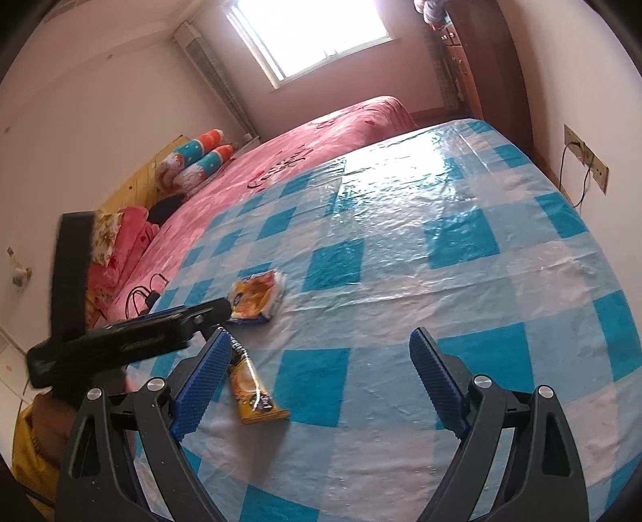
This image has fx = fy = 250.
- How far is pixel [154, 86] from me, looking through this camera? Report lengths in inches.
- Around 71.4 inches
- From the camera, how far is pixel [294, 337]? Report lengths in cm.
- Around 19.1 centimetres
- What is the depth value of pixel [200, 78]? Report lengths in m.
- Around 2.268 metres
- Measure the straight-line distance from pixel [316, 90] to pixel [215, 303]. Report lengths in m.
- Around 2.695 metres
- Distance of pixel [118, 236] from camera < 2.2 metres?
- Yep
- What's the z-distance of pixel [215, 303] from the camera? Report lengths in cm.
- Around 17.6 centimetres
